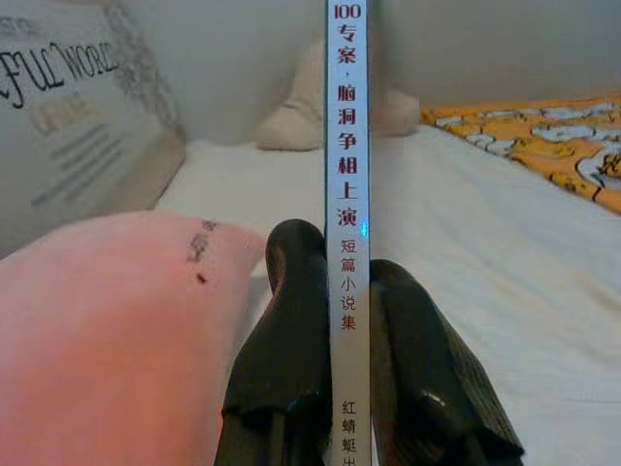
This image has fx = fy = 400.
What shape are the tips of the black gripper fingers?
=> The tips of the black gripper fingers are rounded.
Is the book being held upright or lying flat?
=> The book is being held upright, with its spine facing the camera.
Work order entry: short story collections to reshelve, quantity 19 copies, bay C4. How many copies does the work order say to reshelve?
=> The work order says to reshelve 19 copies.
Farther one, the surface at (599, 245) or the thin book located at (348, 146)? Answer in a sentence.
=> The surface at (599, 245) lies farther out.
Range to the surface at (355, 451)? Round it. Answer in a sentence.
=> The surface at (355, 451) sits about 3 inches away.
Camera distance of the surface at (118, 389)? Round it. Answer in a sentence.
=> I'd say 9 inches.
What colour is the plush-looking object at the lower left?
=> The plush-looking object at the lower left is pink.
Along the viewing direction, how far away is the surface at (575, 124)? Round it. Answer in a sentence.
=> Its depth is about 41 inches.
